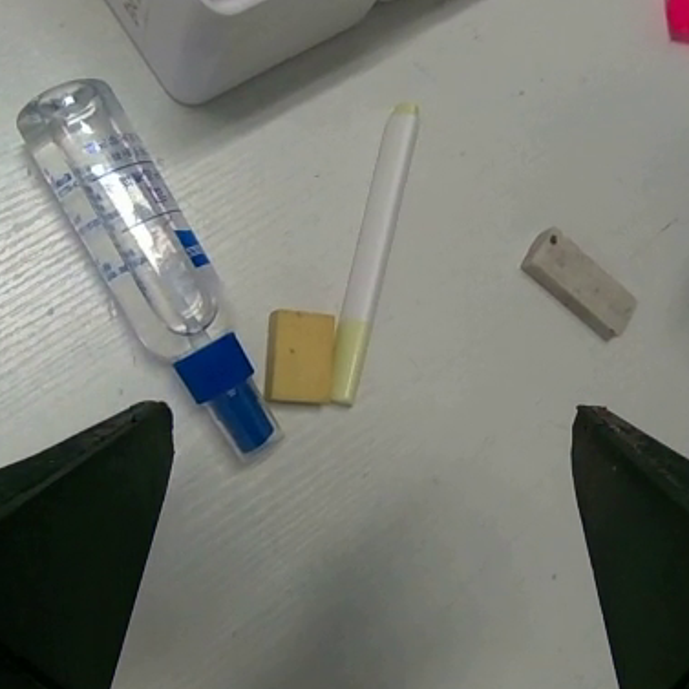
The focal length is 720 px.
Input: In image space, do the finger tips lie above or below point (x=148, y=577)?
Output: Above.
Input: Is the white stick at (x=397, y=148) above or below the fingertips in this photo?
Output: Above.
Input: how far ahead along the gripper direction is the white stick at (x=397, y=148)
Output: 16.2 centimetres.
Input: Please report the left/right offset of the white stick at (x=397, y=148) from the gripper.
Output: 0.6 centimetres to the right.
